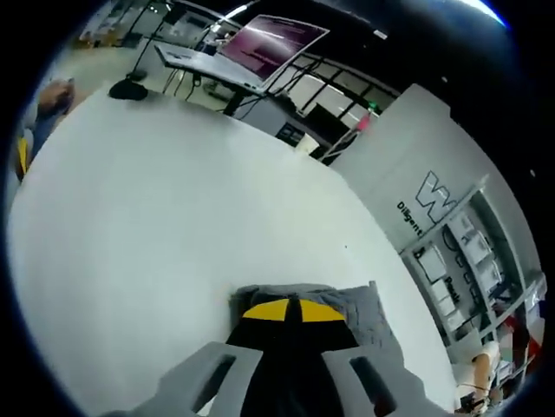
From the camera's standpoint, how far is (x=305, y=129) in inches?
84.16

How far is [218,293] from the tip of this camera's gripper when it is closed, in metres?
0.084

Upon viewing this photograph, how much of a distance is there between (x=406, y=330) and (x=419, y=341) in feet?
0.415

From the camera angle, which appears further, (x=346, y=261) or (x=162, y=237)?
(x=346, y=261)

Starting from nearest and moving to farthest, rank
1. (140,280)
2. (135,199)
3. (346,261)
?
(140,280) < (135,199) < (346,261)

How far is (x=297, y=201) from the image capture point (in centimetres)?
40.5

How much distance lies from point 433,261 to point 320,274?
2.114 meters

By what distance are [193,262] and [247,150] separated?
0.326m

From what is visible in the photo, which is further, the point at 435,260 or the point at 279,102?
the point at 279,102

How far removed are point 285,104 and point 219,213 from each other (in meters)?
2.572

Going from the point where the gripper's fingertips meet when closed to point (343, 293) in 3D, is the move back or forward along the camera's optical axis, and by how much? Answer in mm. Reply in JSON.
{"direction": "forward", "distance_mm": 76}

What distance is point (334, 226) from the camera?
1.488 feet

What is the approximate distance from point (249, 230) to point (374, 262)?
411 mm

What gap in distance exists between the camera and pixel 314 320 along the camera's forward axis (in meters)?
0.081

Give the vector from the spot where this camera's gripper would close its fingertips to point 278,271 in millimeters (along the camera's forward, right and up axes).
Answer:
(101, -23, -16)

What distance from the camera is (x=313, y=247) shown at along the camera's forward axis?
0.324 m

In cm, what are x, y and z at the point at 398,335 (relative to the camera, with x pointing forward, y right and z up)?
(31.1, 26.5, -28.6)

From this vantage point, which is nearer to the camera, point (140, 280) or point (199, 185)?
point (140, 280)

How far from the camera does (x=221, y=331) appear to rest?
0.130 metres

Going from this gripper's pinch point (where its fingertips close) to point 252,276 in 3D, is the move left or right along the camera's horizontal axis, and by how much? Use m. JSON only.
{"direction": "left", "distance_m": 0.051}

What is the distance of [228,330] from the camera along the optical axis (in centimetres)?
13.5

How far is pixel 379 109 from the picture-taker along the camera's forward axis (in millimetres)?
2821

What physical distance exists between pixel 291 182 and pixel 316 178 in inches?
7.86

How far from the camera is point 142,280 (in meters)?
0.110

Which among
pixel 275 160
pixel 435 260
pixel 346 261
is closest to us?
pixel 346 261

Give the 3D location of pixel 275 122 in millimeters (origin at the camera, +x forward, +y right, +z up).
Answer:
(1975, -148, 1113)

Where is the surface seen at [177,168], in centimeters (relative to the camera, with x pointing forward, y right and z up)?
(22.0, -15.6, 6.7)
